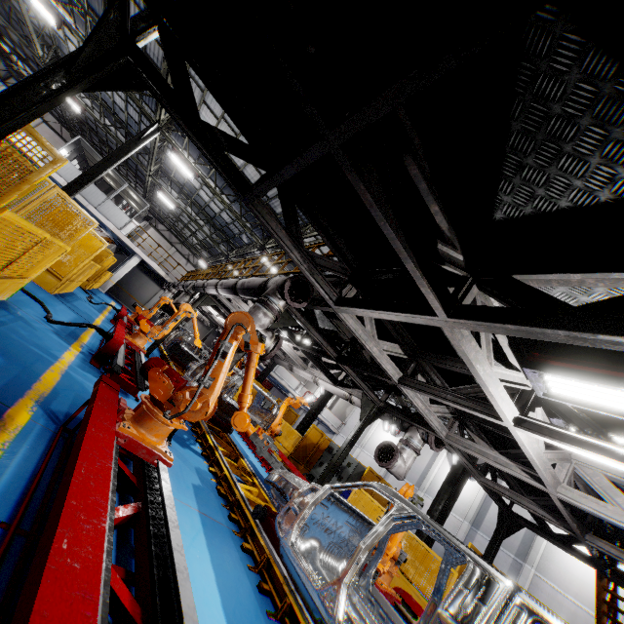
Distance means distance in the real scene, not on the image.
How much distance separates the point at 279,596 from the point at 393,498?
6.00ft

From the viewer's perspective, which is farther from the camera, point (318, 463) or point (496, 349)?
point (318, 463)

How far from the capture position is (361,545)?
3250 mm

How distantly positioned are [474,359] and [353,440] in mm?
5254

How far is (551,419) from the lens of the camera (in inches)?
162

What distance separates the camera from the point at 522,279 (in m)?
2.92

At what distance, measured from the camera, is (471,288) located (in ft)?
10.7

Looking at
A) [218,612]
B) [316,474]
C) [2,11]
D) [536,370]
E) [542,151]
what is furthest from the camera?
[2,11]

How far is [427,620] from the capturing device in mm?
3885

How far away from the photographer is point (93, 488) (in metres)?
1.97

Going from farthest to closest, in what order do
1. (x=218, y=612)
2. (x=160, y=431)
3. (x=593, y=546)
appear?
(x=593, y=546), (x=160, y=431), (x=218, y=612)

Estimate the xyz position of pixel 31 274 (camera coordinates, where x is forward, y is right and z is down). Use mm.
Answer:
(6000, -5391, -722)

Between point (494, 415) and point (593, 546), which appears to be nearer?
point (494, 415)

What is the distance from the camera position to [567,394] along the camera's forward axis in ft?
11.6

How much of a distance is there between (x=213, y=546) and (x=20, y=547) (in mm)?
2292

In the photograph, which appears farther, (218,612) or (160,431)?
(160,431)

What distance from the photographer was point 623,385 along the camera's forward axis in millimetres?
2916

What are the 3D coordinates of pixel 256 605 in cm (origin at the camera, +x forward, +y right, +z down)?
(339, -60, 320)

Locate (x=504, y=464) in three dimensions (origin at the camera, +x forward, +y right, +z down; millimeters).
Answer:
(5562, 3433, 2720)

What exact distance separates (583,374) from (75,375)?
7123mm

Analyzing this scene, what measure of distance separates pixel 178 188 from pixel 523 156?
25.2m

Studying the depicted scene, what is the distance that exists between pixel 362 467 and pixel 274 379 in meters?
20.8

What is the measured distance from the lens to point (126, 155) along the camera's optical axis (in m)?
14.4
